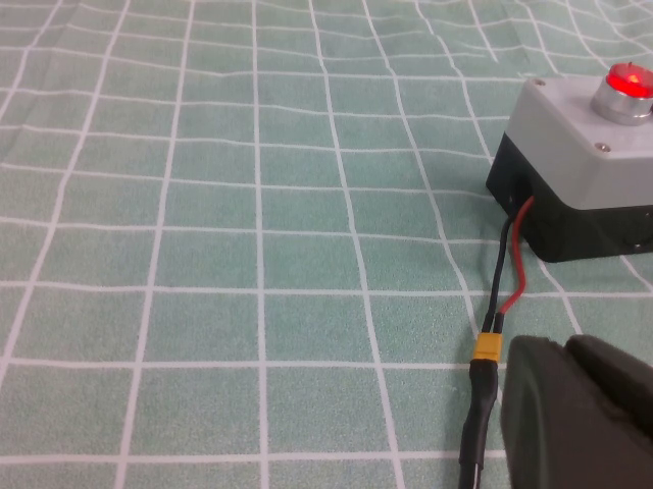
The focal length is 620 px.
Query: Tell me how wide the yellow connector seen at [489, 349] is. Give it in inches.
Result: 0.4 in
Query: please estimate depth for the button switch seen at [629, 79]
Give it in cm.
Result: 28.8 cm
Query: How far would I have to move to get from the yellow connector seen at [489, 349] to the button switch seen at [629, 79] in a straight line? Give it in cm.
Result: 14.4 cm
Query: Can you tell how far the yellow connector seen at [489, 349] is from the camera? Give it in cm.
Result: 25.8 cm
